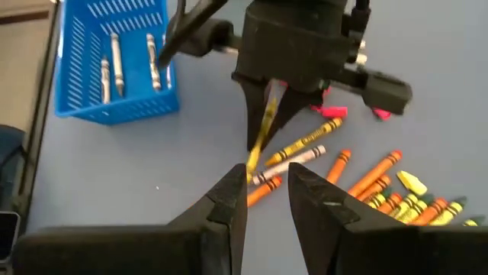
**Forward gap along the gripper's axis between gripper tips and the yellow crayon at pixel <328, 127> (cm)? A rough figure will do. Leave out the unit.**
15

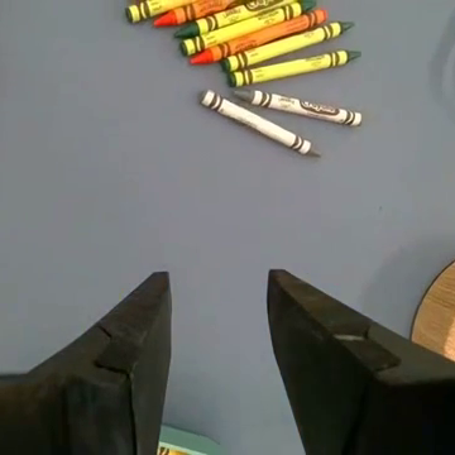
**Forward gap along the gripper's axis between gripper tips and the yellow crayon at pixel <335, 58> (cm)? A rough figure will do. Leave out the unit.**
19

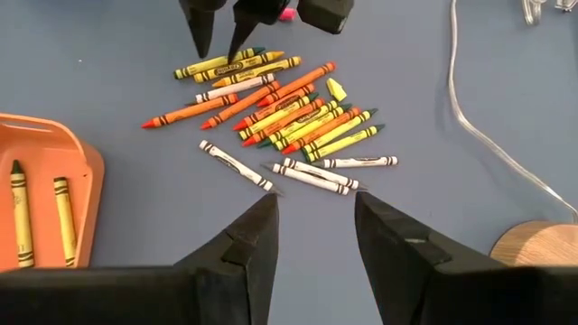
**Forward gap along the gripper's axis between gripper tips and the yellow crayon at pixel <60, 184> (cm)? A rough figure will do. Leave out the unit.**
13

